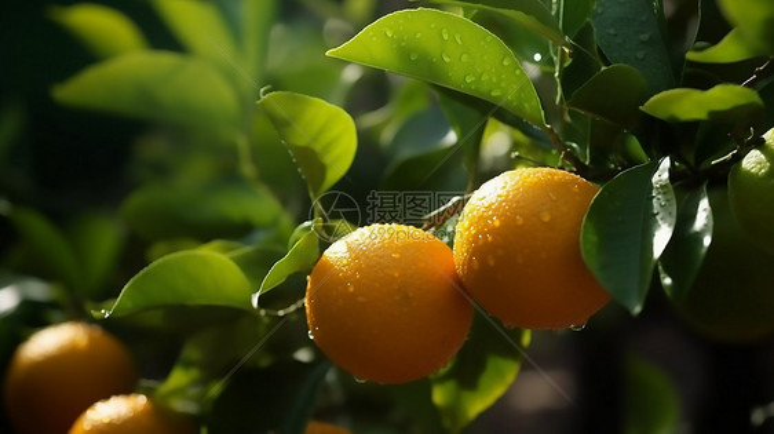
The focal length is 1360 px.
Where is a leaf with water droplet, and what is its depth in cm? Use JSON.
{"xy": [452, 55], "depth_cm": 57.6}
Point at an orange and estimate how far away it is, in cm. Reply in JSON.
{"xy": [387, 303], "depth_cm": 56.1}
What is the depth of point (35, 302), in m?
0.831
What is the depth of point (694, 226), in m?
0.542
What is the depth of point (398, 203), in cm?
67.7
